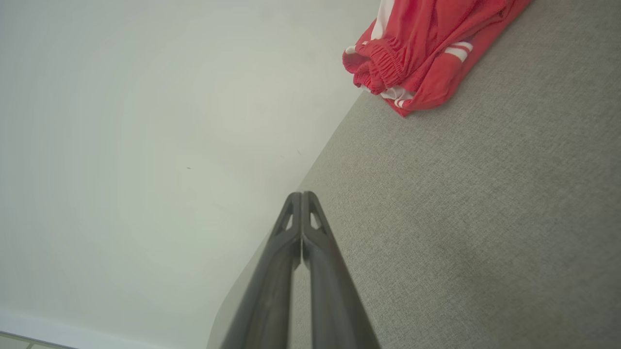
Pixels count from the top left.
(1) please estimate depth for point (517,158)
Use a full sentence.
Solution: Seen from the camera, point (517,158) lies at a depth of 16.4 centimetres.
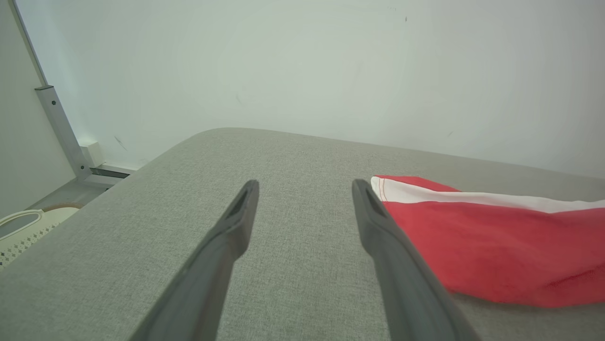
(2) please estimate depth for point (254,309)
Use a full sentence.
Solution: Seen from the camera, point (254,309) lies at a depth of 18.5 centimetres.
